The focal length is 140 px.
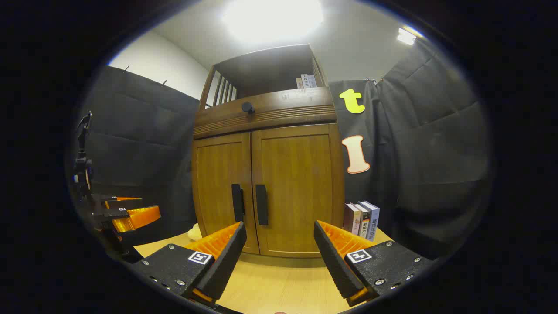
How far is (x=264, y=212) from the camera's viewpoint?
1.277ft

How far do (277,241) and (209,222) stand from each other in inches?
11.36

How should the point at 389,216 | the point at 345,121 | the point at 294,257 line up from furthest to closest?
the point at 345,121 → the point at 389,216 → the point at 294,257

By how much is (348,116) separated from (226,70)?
1.009 metres

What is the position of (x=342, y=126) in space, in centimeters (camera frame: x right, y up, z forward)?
(50.5, 30.9, 101.8)

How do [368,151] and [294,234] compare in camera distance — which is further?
[368,151]

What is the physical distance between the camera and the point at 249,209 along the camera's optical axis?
0.432 m

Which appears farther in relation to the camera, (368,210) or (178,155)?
(178,155)

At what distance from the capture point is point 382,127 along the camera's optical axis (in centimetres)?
79.4

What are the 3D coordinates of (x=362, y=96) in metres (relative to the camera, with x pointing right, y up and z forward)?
(0.709, 0.625, 0.936)

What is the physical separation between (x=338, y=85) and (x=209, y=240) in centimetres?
145.9

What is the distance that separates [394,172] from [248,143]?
0.914m

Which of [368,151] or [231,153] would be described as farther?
[368,151]

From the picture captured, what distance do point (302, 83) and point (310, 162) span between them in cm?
57.1

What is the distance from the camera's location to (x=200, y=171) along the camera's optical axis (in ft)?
1.588

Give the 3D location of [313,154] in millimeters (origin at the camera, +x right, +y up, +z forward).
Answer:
(98, 21, 397)

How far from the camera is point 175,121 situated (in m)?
1.095

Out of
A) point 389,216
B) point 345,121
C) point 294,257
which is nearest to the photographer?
point 294,257

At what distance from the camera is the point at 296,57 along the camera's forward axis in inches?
23.78

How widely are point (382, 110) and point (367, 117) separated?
14.4cm

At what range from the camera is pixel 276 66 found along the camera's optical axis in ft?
2.308

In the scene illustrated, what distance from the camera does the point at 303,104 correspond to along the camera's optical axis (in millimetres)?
423

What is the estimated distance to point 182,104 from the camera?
45.93 inches
